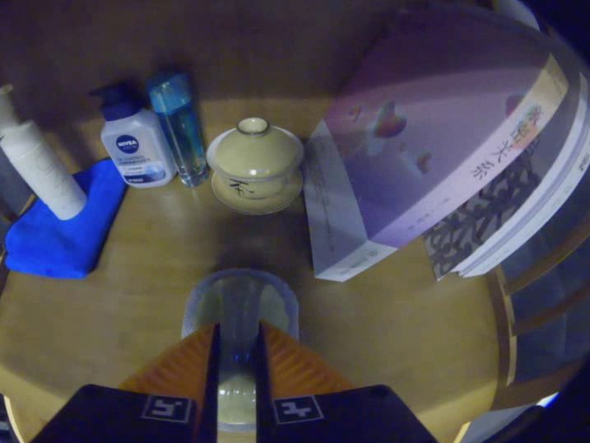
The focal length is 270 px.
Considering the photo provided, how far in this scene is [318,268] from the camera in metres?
0.199

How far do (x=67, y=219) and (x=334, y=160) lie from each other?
27.3 cm

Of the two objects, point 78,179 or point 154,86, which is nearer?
point 154,86

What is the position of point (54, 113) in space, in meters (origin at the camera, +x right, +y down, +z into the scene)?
(-0.249, -0.139, 0.170)

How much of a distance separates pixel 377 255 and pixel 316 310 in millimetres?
67

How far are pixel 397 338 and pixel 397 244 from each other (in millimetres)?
93

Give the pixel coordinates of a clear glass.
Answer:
(239, 309)

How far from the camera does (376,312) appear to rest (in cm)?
19.1

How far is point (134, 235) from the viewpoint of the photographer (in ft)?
0.714

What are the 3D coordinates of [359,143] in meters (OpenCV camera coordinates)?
(0.049, -0.064, 0.183)

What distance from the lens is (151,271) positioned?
7.79 inches

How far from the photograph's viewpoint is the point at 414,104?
0.432 feet

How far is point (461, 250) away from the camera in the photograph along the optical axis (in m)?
0.184

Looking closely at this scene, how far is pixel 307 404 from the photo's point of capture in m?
0.064

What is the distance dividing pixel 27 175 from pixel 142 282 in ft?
0.555

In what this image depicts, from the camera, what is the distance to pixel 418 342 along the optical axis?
0.572 feet

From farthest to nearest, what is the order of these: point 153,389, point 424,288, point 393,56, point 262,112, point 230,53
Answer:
point 262,112
point 424,288
point 230,53
point 393,56
point 153,389

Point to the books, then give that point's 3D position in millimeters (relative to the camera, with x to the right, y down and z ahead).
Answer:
(434,167), at (71, -30, 117)

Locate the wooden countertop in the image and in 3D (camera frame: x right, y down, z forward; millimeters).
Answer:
(105, 316), at (-152, 93, 165)

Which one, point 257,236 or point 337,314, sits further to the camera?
point 257,236
